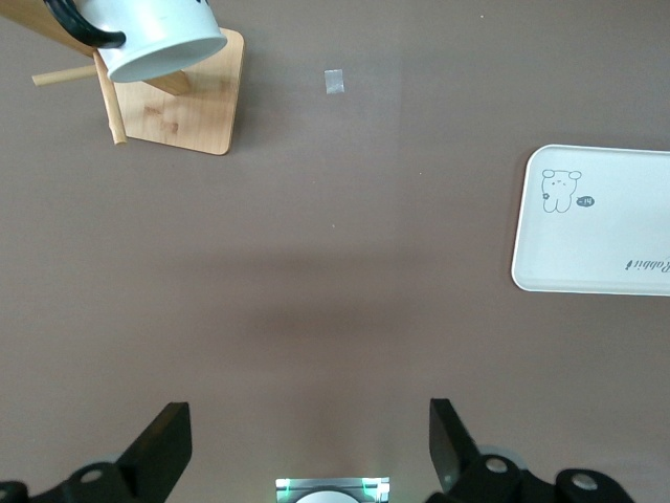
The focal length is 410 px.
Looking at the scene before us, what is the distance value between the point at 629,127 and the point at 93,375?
2.922 feet

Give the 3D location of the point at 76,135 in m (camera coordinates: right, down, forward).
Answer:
(-0.359, -0.165, 0.552)

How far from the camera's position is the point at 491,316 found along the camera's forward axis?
25.19 inches

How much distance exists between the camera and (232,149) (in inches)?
22.24

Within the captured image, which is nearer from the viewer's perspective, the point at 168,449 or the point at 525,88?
the point at 168,449

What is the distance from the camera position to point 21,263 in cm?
58.7

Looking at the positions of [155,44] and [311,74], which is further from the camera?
[311,74]

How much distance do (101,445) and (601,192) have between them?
34.83 inches

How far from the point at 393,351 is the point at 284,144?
1.172 feet

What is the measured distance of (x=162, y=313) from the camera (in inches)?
24.17

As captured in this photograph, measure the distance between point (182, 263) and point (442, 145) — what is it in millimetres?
414

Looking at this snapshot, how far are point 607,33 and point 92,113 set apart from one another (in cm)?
71.2

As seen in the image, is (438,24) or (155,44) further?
(438,24)

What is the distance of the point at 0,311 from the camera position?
602 mm

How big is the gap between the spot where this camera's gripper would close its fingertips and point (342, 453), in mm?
586

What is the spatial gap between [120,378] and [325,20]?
2.000 ft

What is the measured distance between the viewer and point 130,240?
58.7cm

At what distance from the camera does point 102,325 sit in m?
0.614

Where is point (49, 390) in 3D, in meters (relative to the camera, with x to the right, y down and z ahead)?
(-0.455, 0.212, 0.634)

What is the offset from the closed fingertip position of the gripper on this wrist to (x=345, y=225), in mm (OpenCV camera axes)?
(22, -106, 432)

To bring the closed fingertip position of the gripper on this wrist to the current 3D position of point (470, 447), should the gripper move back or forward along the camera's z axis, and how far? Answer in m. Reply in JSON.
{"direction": "back", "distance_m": 0.049}

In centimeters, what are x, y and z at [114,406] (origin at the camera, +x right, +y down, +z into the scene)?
(-35.9, 24.1, 64.5)

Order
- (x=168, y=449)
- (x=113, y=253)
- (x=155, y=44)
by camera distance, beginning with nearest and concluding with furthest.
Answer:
(x=168, y=449), (x=155, y=44), (x=113, y=253)

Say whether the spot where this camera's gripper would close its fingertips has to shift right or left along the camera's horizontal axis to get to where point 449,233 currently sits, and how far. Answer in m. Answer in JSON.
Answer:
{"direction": "right", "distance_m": 0.177}

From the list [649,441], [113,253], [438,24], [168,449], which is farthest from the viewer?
[649,441]

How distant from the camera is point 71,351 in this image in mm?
621

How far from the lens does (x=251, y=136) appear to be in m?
0.562
